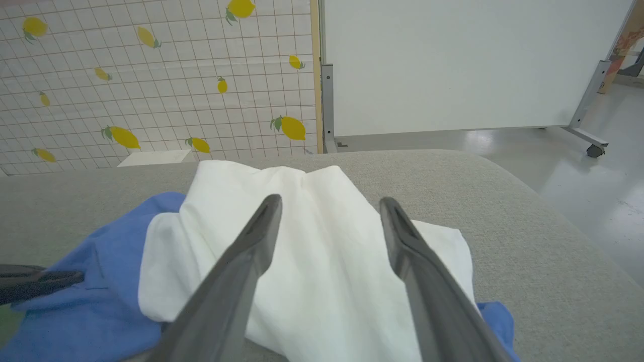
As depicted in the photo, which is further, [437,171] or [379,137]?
[379,137]

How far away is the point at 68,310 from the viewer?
16.6 centimetres

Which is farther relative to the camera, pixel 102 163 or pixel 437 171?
pixel 102 163

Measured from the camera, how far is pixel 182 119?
80.8cm

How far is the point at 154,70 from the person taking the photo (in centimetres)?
71.8

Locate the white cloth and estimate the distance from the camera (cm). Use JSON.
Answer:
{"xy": [322, 261], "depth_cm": 16.2}

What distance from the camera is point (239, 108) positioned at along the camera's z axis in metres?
0.795

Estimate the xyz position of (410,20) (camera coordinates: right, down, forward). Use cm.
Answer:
(30.6, -54.3, 82.1)

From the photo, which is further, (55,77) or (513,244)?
(55,77)

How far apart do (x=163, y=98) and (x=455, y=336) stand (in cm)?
93.3

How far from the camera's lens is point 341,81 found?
3.042ft

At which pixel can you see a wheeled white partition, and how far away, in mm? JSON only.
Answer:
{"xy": [453, 65], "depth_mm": 909}

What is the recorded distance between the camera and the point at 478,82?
0.950 m

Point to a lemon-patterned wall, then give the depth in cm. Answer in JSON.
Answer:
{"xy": [151, 75], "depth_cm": 72.4}

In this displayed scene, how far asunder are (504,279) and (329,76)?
841 millimetres

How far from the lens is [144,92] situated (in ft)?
2.467

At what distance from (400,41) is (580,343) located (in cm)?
92.6

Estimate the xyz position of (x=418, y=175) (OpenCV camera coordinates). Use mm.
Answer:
(136, -7, 340)

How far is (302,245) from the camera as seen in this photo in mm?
169

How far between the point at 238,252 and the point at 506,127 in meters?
1.325
